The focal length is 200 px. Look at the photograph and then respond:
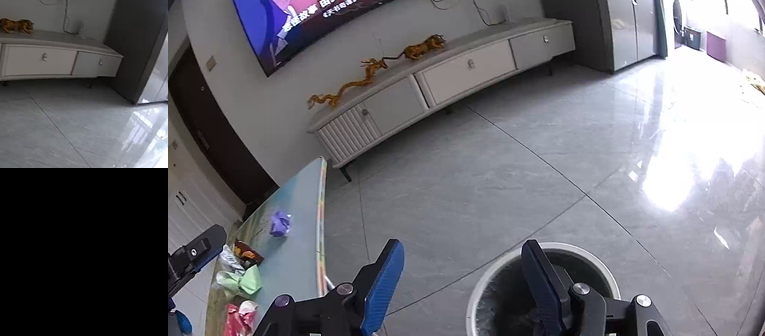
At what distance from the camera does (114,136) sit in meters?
1.296

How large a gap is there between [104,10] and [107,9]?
0.031 m

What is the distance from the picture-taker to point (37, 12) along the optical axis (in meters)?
1.463

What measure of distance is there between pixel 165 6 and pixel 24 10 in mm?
1186

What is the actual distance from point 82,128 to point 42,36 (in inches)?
27.85

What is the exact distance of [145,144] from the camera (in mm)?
1352

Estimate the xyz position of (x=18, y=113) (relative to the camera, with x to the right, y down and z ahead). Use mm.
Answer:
(-389, 173, 1135)

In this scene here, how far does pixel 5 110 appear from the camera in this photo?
3.662 ft

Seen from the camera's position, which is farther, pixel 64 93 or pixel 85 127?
pixel 64 93

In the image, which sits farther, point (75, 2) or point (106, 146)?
point (75, 2)

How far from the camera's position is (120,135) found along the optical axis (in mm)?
1333

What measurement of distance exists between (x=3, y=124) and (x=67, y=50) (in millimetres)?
732

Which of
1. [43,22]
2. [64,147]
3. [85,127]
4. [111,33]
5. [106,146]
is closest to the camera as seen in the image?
[64,147]

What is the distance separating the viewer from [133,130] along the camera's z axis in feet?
4.811

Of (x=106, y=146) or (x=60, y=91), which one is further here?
(x=60, y=91)

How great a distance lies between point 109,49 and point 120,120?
0.632 m

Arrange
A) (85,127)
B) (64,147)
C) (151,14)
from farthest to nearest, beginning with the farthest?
(151,14) → (85,127) → (64,147)

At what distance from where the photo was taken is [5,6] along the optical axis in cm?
125.6

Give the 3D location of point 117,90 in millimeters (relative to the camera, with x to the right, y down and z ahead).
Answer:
(337, 53, 2012)

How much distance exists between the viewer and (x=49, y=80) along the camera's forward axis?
171.3 cm

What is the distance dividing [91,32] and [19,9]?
0.794 meters

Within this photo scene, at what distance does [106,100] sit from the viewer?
1767 mm

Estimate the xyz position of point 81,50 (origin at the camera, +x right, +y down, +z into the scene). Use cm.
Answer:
(-0.8, -26.4, 154.4)
